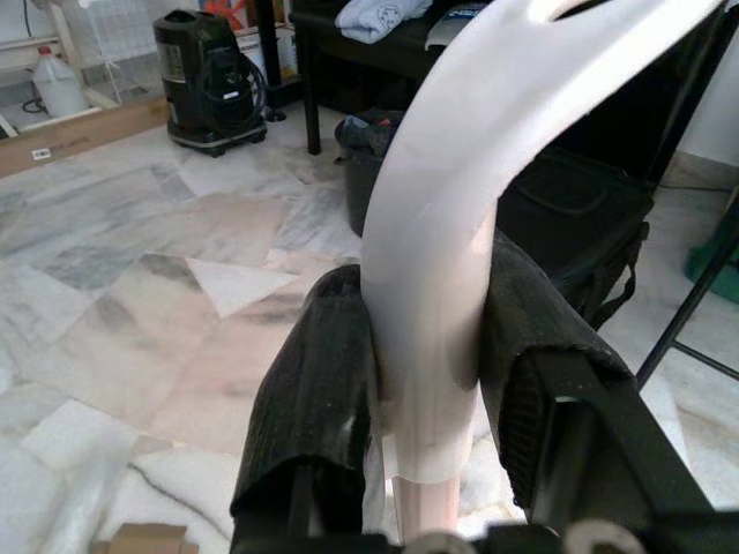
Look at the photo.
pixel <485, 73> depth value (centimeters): 7.7
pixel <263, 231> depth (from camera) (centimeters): 124.8
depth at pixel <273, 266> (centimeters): 114.1
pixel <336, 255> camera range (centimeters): 117.6
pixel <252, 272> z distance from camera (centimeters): 112.2
